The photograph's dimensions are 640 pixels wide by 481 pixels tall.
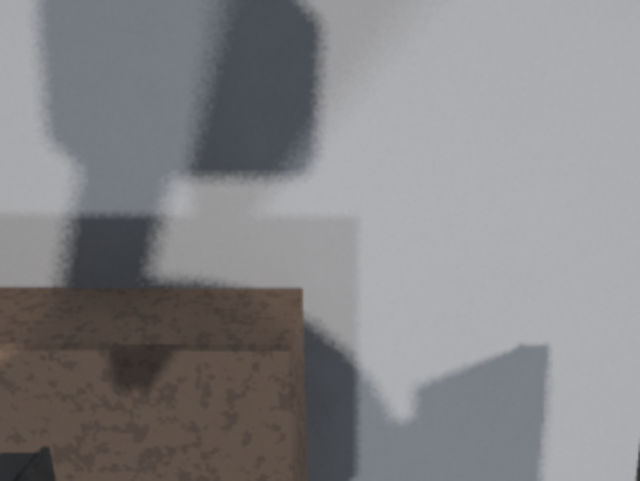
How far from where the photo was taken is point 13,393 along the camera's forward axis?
130 millimetres

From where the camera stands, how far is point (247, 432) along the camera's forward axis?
131 mm

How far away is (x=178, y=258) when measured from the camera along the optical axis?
0.481 ft

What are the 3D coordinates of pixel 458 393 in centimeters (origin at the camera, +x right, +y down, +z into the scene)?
(2.7, 2.9, 15.3)

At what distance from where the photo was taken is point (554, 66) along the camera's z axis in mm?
132

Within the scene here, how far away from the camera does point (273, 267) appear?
5.76 inches

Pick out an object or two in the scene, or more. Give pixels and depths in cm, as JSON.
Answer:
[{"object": "box", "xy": [110, 405], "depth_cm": 13.0}]

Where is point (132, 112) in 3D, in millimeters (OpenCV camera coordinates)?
(-31, -21, 138)

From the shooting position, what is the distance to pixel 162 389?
129mm

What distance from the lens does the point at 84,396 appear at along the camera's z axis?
0.425ft

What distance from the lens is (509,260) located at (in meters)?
0.144
